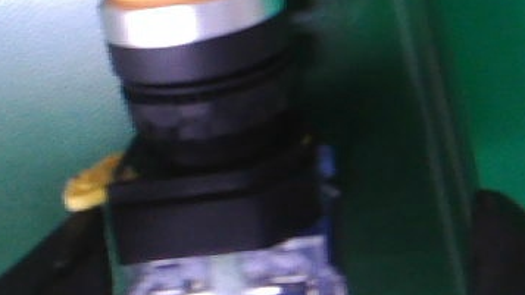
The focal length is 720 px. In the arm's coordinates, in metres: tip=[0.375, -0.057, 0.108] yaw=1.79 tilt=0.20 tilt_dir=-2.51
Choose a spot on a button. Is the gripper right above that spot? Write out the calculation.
Button: pixel (200, 150)
Where the gripper would land: (302, 253)
Error right in the image ≈ -0.015 m
Error up in the image ≈ 0.019 m
Image right, in the arm's axes = (cos(yaw), sin(yaw)) = (cos(1.79), sin(1.79)) = (-0.217, 0.976)
Image up, in the arm's axes = (-sin(yaw), cos(yaw)) = (-0.976, -0.217)
Move = error right × image right + error up × image up = -0.015 × (-0.217, 0.976) + 0.019 × (-0.976, -0.217) = (-0.015, -0.019) m
Target = tip + move = (0.375, -0.057) + (-0.015, -0.019) = (0.360, -0.076) m
Distance to move = √((-0.015)² + (-0.019)²) = 0.024 m
Lined up (within 0.02 m)? 0.024 ≥ 0.02, so no
